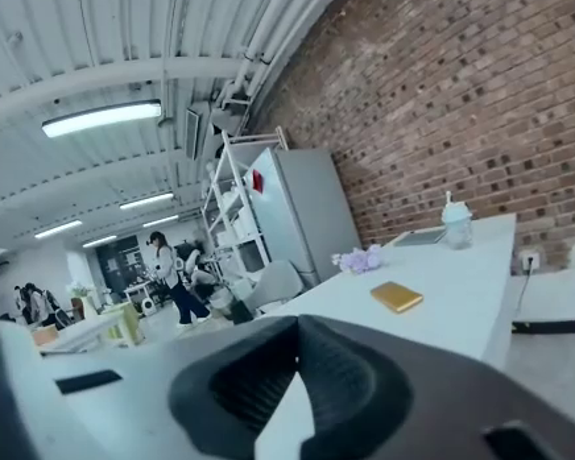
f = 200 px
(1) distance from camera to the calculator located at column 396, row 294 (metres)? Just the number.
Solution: 0.475
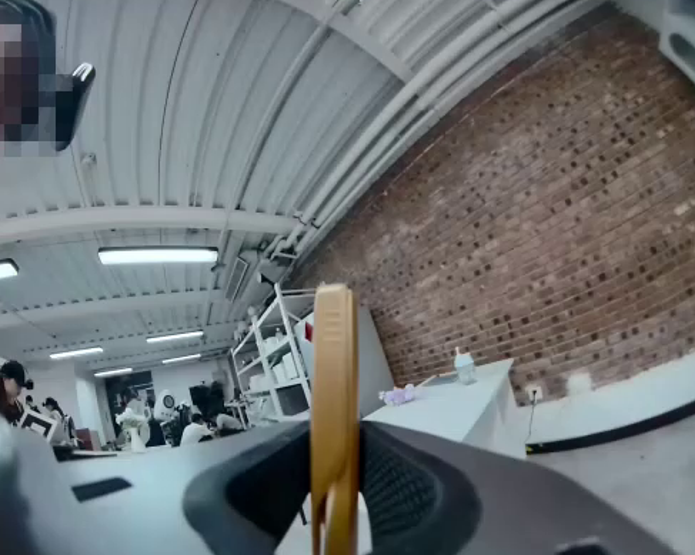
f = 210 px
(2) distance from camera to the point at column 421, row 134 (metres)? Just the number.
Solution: 1.740
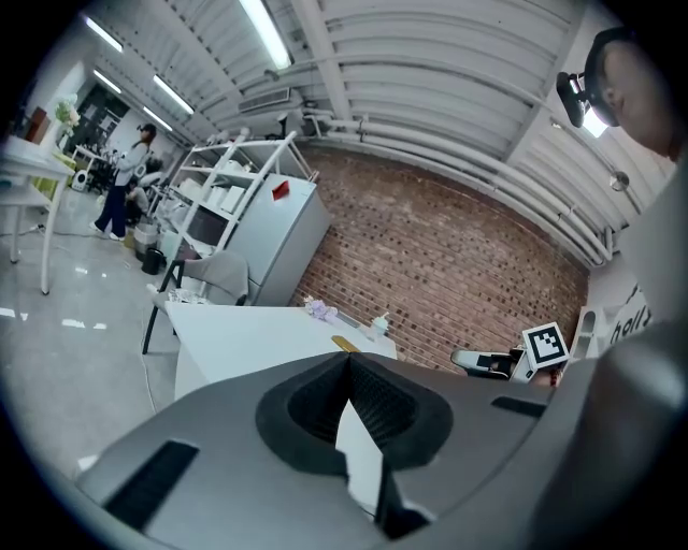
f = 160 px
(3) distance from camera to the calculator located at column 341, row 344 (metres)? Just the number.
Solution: 0.651
